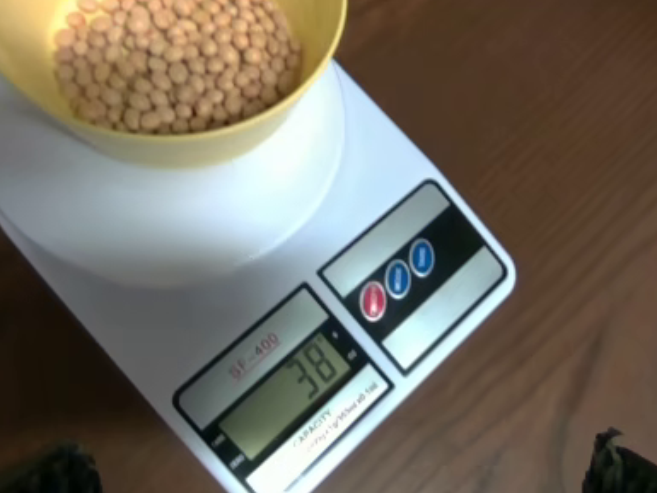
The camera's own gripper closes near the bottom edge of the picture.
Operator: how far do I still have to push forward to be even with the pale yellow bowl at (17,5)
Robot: 13.5cm
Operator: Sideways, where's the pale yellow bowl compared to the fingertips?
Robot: 11.0cm left
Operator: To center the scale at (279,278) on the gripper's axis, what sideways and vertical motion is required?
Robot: 2.6cm left / 2.2cm down
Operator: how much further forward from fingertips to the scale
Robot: 12.5cm
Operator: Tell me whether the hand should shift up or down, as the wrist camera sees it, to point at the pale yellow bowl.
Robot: Up
